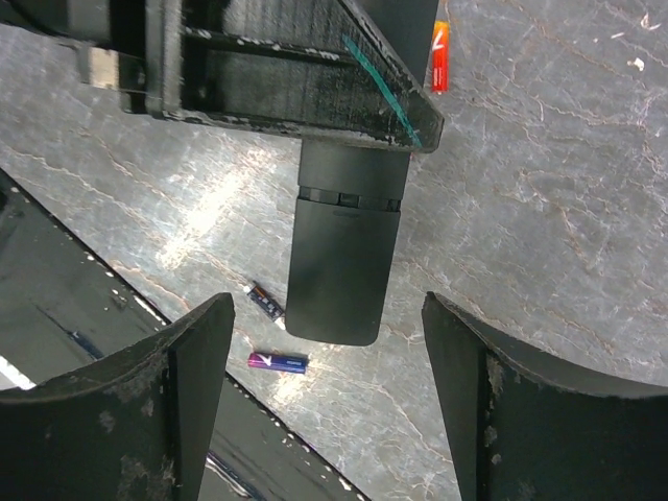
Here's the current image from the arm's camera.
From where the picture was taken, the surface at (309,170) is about 14.2 cm away.
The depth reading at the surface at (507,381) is 7.8 cm.
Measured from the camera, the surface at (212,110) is 12.3 cm away.
